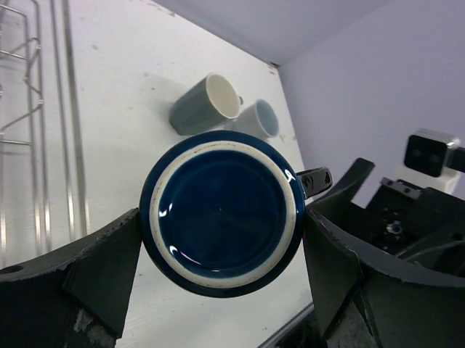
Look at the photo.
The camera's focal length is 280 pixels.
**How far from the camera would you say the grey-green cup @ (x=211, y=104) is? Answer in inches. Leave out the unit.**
17.2

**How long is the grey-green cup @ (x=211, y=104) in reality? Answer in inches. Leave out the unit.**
4.9

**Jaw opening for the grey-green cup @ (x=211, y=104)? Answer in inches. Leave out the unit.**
2.9

